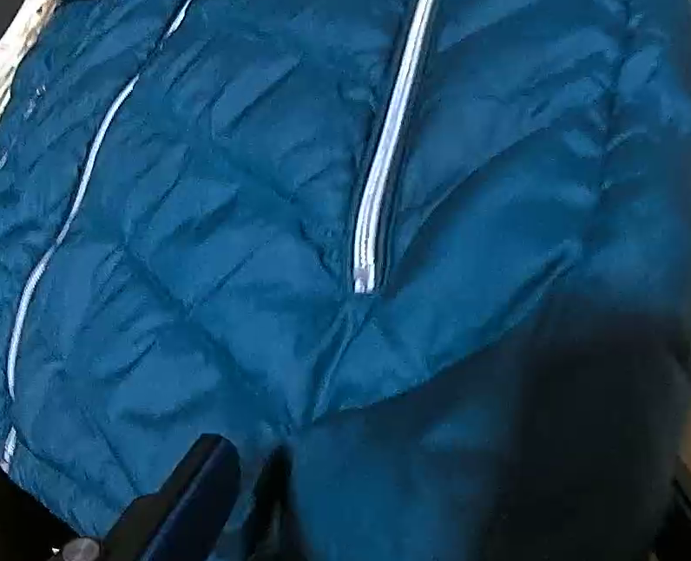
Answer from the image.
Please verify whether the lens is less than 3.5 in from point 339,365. no
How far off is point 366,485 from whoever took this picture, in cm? 9.6 cm
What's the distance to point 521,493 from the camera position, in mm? 76 mm
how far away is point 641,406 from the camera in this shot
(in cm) 7.8 cm
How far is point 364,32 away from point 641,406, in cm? 15.1 cm
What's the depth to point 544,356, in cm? 9.0 cm
